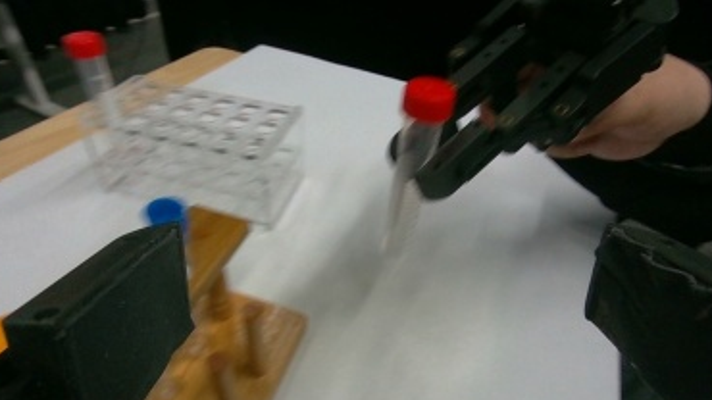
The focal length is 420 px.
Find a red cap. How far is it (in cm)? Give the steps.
Pixel: (428, 100)
Opposite edges: (404, 95), (455, 103)
Size in pixels = √((455 − 404)² + (103 − 95)²) = 52 px
Real size ≈ 2.1 cm
Distance from the camera = focal length × real size / size in pixels = 420 × 2.1 / 52 = 17.0 cm
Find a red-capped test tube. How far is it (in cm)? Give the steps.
Pixel: (83, 43)
Opposite edges: (83, 84), (111, 71)
Size in pixels = √((111 − 83)² + (84 − 71)²) = 31 px
Real size ≈ 2.1 cm
Distance from the camera = focal length × real size / size in pixels = 420 × 2.1 / 31 = 28.5 cm
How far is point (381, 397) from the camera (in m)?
0.243
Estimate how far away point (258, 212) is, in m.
0.341
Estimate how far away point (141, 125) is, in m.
0.312
